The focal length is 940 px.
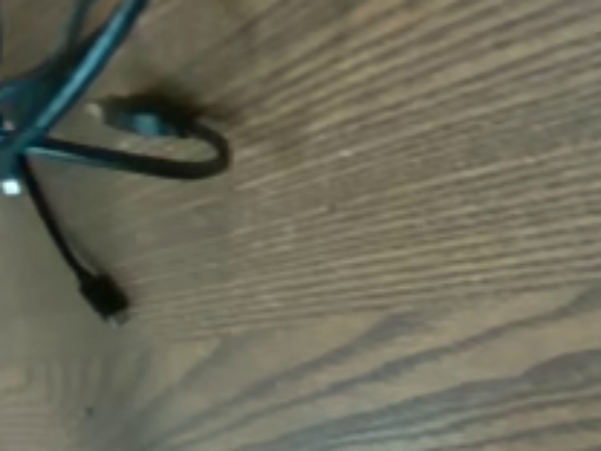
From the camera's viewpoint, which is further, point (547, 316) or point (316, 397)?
point (316, 397)

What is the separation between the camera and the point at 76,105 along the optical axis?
38.0 centimetres

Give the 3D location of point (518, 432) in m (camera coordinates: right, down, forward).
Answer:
(0.057, 0.054, 0.236)

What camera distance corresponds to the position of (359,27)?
0.233m

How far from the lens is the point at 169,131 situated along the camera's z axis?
0.320m

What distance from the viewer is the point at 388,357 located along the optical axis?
0.271 metres

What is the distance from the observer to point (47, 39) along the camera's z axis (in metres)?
0.379

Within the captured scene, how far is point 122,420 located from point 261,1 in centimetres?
27.4

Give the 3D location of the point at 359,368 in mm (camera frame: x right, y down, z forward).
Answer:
(19, 44, 286)

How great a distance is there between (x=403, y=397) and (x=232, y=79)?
0.352 feet

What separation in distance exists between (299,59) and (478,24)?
0.067 metres

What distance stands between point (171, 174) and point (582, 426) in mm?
173

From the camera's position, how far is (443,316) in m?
0.245

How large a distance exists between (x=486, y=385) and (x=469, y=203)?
5.1cm

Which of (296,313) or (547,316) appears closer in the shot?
(547,316)

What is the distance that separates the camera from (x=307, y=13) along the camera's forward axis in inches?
9.72

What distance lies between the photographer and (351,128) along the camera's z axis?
24.9 centimetres

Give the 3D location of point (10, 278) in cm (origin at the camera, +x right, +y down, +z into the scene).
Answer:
(-15.4, 3.0, 52.6)

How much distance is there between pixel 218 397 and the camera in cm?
37.4
